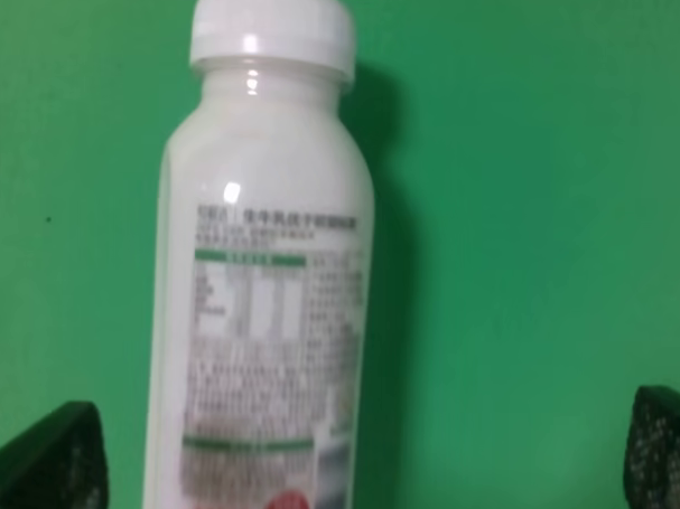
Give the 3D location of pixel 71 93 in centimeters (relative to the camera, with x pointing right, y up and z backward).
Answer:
(-7.8, 4.7, -20.1)

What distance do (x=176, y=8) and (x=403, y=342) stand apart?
0.12m

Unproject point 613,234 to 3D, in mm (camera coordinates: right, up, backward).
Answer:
(87, 6, -220)

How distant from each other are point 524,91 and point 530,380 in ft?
0.30

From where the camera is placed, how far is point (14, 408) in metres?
0.20

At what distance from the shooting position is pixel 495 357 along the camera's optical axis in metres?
0.22

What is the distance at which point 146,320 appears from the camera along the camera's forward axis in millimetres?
208

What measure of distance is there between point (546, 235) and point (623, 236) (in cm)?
2.5

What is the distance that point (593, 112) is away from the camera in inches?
8.49

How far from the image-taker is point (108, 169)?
204mm

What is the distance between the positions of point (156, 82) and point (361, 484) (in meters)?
0.14

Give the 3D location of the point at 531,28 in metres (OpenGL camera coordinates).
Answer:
(0.058, 0.069, -0.209)

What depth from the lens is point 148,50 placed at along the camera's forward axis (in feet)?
0.66

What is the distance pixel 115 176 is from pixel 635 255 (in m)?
0.16

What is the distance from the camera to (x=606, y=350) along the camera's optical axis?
22.2 centimetres

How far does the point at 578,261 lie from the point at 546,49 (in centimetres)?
6.7

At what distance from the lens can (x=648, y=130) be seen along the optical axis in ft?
0.71

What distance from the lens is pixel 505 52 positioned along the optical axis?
21.0 cm
